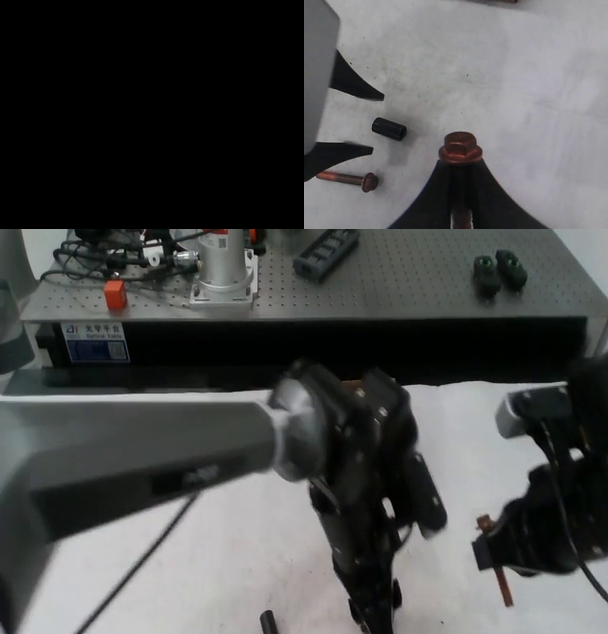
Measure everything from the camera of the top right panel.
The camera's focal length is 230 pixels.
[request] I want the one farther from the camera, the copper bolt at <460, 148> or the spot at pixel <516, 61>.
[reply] The spot at pixel <516, 61>
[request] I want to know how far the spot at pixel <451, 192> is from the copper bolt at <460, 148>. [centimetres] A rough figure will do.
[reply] 2 centimetres
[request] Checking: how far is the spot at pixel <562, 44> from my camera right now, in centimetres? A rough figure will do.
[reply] 25 centimetres
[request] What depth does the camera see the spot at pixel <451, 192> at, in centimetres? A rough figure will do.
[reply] 11 centimetres
